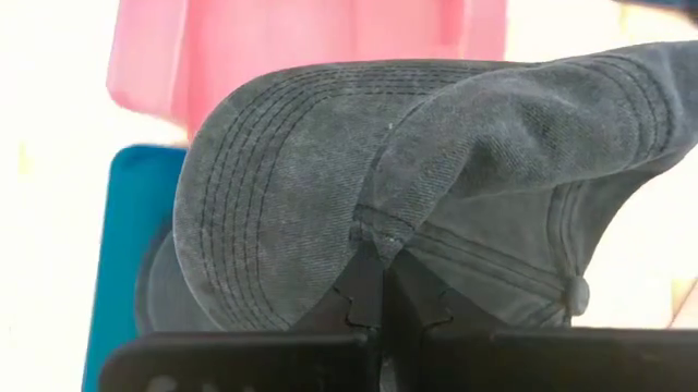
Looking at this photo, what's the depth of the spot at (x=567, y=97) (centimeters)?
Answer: 10.9 cm
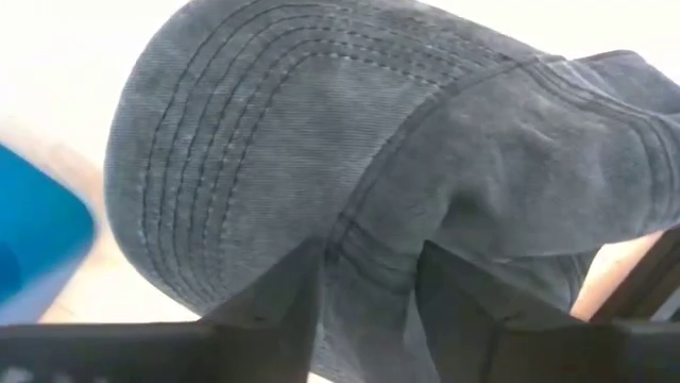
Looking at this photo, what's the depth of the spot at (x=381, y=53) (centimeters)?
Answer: 11.4 cm
